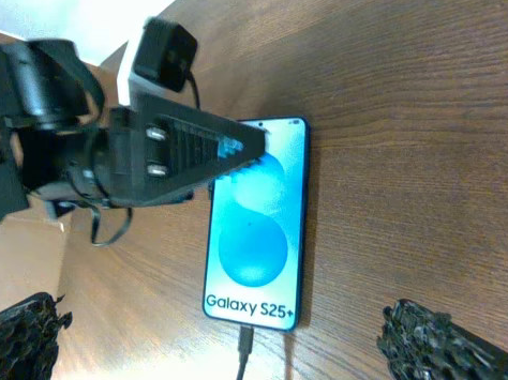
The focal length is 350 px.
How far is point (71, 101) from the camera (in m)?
0.255
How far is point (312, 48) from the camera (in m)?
0.284
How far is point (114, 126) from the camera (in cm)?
22.2
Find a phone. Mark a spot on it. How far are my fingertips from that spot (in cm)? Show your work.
Where the fingertips would meet: at (225, 313), depth: about 9.5 cm
Phone: at (252, 289), depth: about 26.7 cm
Ahead = object depth - fingertip depth = 26.7 - 9.5 = 17.2 cm
Right of the fingertips: about 2.0 cm
Down from the fingertips: about 4.5 cm
Total distance = sqrt(ahead^2 + right^2 + down^2) = sqrt(17.2^2 + 2.0^2 + 4.5^2) = 17.9 cm
